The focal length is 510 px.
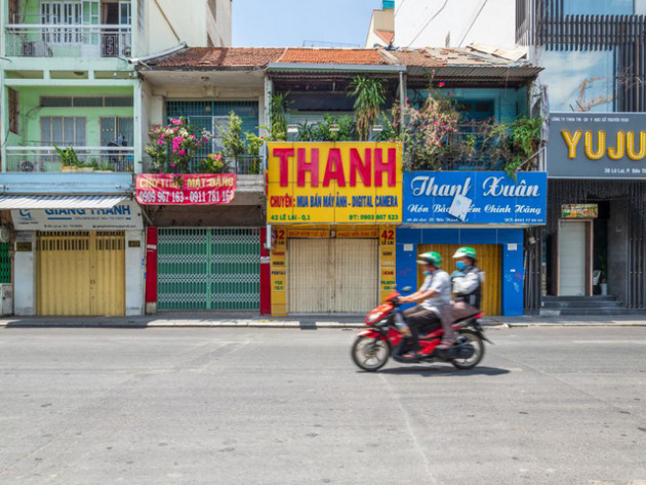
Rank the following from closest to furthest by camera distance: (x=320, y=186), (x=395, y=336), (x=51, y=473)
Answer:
(x=51, y=473) < (x=395, y=336) < (x=320, y=186)

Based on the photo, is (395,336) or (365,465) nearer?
(365,465)

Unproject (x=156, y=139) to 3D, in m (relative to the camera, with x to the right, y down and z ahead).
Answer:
(-5.16, -3.18, 15.64)

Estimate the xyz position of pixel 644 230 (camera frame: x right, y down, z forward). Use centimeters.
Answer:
(1035, -40, 1627)

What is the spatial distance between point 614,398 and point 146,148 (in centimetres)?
1399

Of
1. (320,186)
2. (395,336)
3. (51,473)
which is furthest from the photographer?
(320,186)

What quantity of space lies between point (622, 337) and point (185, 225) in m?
12.6

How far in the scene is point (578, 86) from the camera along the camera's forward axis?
16.1m

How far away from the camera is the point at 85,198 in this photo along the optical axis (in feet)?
49.1

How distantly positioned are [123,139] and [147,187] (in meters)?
2.72

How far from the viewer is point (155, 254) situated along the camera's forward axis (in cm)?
1630

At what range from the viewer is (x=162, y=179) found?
1496 centimetres

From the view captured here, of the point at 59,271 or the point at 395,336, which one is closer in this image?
the point at 395,336

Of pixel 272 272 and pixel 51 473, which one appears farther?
pixel 272 272

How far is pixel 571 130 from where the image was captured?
15094mm

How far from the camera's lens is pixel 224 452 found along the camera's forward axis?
4516 mm

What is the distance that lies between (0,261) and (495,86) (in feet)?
55.7

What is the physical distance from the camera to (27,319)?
49.1ft

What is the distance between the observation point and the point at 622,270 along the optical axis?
16.4m

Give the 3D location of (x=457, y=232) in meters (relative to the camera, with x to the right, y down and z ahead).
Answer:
(4.32, -0.33, 16.17)

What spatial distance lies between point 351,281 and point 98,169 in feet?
28.3

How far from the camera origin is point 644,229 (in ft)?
53.4

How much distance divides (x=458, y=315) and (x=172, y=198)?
9985 mm
